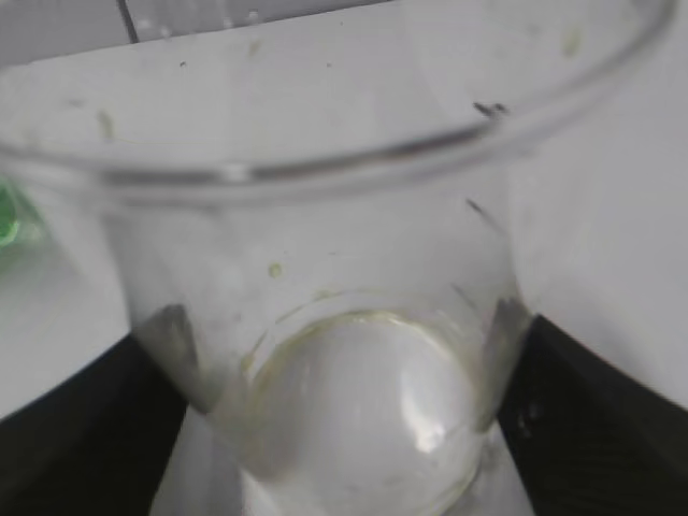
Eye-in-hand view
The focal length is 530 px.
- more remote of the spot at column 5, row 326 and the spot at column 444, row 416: The spot at column 5, row 326
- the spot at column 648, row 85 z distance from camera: 21 cm
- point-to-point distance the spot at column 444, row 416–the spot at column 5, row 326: 12 cm
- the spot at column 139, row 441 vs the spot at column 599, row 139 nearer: The spot at column 139, row 441
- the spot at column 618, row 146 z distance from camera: 18 cm
